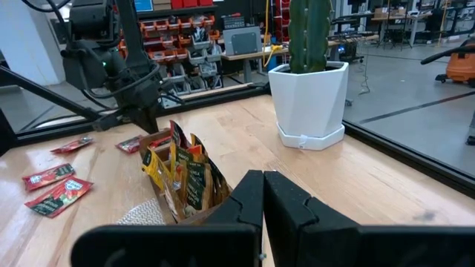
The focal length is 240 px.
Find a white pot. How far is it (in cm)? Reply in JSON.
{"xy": [309, 93], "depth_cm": 40.0}
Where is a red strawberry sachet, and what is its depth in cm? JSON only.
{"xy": [84, 141], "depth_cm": 58.8}
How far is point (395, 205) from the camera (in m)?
0.305
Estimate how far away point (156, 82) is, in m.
0.462
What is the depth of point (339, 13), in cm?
427.3
